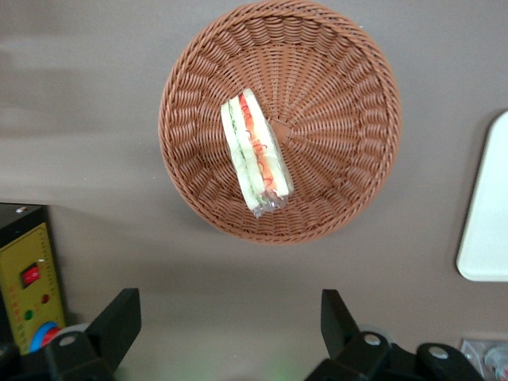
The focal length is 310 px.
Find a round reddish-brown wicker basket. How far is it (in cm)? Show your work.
Location: (342, 95)
Edge pixels: (159, 121), (400, 121)
Apparent size = 400 − 159 = 241 px
Real size ≈ 28.7 cm
Distance = focal length × real size ÷ apparent size = 310 × 28.7 ÷ 241 = 36.9 cm
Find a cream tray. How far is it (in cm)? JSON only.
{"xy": [487, 231], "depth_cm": 46.4}
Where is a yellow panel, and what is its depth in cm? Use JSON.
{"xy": [32, 286], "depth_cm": 44.3}
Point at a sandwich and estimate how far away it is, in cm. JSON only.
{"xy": [255, 154], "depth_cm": 33.8}
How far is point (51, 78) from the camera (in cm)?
41.0
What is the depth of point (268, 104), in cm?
39.9
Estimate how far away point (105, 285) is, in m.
0.518
